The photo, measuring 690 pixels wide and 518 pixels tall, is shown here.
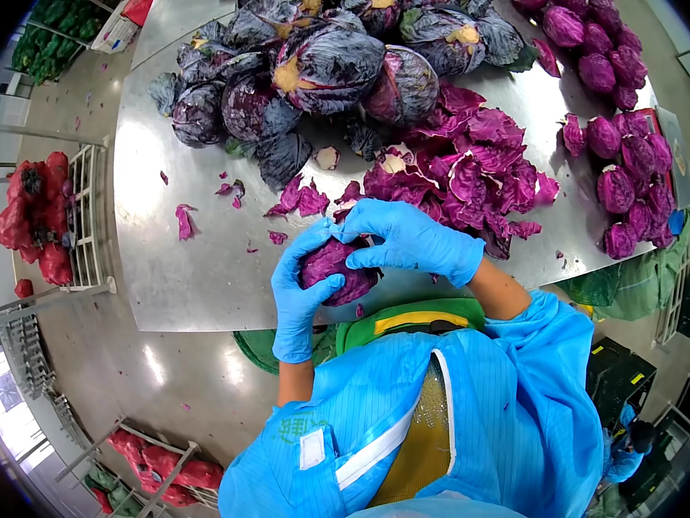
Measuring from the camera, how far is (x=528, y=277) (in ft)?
1.372

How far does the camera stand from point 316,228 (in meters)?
0.347

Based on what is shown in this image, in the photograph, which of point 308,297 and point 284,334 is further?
point 284,334

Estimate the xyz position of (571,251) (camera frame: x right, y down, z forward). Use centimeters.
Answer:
(47.0, -1.2, 40.3)

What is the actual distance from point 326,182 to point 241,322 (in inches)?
12.28

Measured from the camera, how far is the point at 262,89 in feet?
0.994

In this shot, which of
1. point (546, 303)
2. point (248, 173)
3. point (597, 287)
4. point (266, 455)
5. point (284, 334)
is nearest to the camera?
point (266, 455)

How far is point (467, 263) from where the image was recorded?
0.257m

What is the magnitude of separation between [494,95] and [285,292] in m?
0.510

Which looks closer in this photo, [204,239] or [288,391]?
[288,391]

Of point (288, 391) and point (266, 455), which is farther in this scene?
point (288, 391)

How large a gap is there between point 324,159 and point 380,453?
0.413 metres

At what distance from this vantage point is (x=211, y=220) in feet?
1.517

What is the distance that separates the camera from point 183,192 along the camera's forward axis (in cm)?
46.0

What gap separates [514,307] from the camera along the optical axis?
0.271 metres

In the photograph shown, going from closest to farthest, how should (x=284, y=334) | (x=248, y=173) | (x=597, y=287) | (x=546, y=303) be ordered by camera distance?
1. (x=546, y=303)
2. (x=284, y=334)
3. (x=248, y=173)
4. (x=597, y=287)

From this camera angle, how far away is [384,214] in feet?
0.873

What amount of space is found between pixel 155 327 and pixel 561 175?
0.983m

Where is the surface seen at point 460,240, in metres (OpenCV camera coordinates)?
(0.126, -0.020, 0.269)

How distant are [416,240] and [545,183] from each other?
1.158 ft

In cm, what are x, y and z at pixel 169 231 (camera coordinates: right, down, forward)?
(-37.4, -5.6, 47.2)

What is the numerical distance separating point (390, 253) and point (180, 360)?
1.815 metres

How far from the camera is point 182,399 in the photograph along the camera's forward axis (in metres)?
1.555
